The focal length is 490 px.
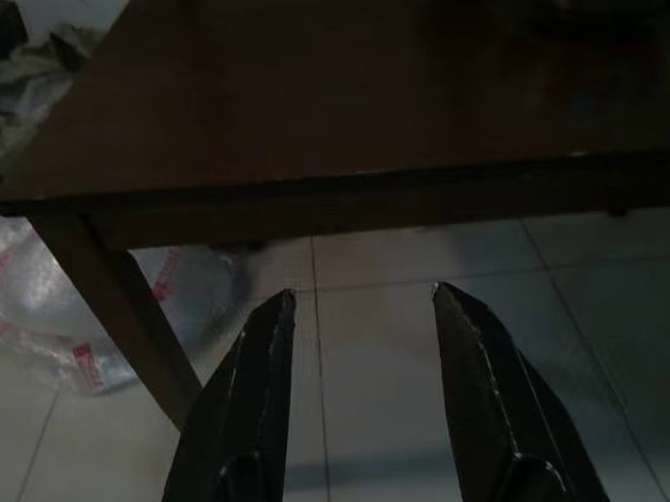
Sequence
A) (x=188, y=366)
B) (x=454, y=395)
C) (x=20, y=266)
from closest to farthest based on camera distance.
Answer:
(x=454, y=395), (x=188, y=366), (x=20, y=266)

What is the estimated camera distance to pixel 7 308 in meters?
0.84

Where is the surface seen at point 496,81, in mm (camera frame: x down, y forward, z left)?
(-137, 394, -130)

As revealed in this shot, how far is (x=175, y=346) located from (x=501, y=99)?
41.1cm

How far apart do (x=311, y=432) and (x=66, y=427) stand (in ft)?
1.57

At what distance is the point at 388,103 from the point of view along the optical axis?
381 mm

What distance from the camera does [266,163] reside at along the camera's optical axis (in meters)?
0.33

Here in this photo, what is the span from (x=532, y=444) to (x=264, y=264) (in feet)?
3.82

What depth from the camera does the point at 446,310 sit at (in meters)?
0.10

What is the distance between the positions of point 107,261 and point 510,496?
1.253 ft

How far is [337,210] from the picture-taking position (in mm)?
344

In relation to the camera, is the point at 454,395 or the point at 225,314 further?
the point at 225,314

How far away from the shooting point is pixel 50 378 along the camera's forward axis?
3.301ft

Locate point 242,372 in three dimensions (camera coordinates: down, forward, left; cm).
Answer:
(2.0, 8.1, 1.5)

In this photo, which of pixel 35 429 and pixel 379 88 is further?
pixel 35 429

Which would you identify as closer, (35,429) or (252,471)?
(252,471)

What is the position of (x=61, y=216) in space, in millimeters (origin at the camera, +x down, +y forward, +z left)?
(-24, 340, 194)

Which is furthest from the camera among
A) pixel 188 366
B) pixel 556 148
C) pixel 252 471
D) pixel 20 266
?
pixel 20 266

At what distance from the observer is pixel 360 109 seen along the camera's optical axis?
1.237ft

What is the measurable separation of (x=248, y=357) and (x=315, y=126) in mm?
298

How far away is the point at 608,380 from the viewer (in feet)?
3.07

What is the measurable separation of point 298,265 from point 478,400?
1.13 m

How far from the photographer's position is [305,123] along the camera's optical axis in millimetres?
365
